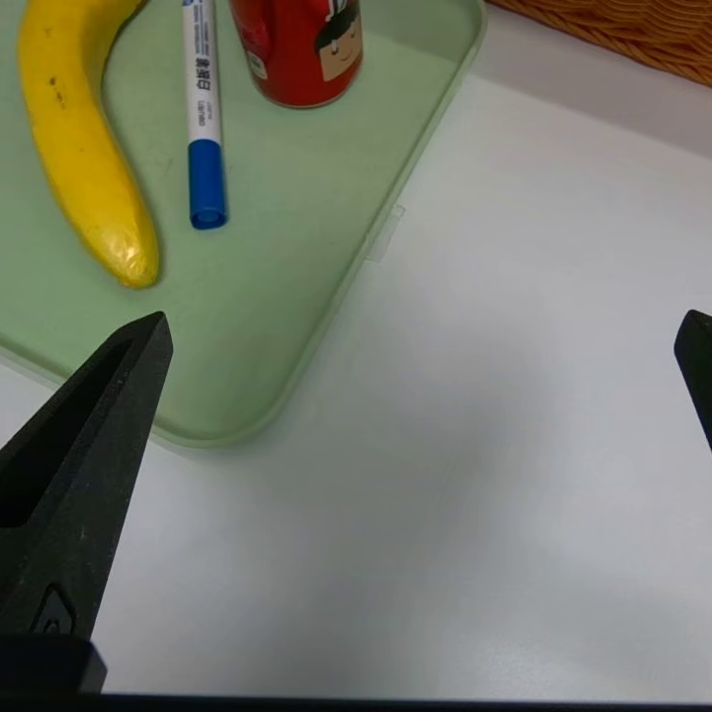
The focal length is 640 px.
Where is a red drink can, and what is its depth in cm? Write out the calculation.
Position in the image: (302, 33)
Opposite edges: (245, 53), (361, 53)
Apparent size = 361 - 245 = 116 px
Actual size ≈ 5.2 cm
Distance = focal length · actual size / apparent size = 640 · 5.2 / 116 = 28.7 cm
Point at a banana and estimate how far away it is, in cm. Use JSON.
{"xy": [59, 65], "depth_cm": 27.7}
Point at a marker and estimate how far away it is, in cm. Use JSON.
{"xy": [209, 209], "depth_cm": 27.9}
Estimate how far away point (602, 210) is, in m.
0.29
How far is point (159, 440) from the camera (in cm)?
26.1
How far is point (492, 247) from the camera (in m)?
0.29
